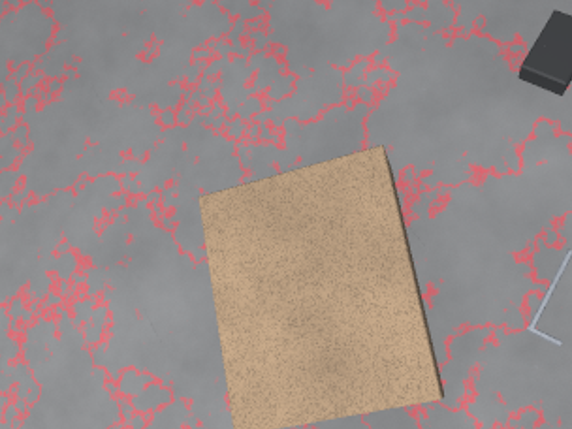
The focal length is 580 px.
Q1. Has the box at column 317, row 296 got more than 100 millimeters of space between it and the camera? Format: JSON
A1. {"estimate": true}

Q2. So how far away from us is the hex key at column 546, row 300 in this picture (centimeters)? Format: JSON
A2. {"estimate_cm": 35.3}

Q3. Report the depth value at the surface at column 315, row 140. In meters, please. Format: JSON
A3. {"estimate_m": 0.430}

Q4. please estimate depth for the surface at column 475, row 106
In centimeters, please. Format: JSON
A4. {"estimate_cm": 40.2}

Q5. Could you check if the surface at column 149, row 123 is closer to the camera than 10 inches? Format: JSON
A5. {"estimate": false}

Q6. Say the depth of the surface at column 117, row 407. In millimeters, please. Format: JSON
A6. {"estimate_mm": 422}

